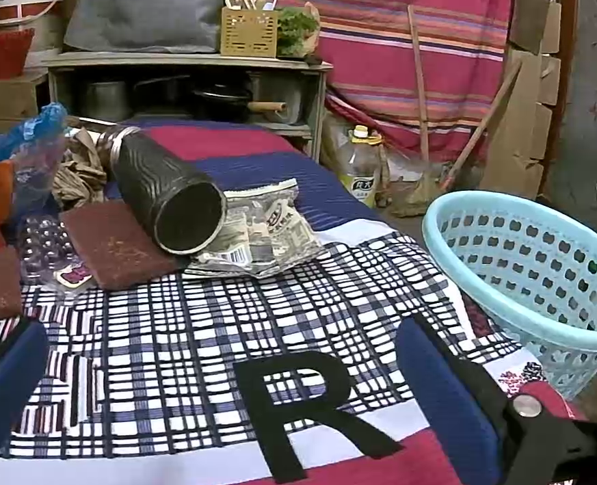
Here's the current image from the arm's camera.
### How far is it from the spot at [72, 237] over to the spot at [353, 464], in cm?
23.2cm

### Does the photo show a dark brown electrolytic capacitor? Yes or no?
No

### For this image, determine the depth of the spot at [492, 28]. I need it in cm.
151.9cm

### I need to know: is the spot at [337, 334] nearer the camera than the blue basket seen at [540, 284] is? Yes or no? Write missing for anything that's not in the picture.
Yes

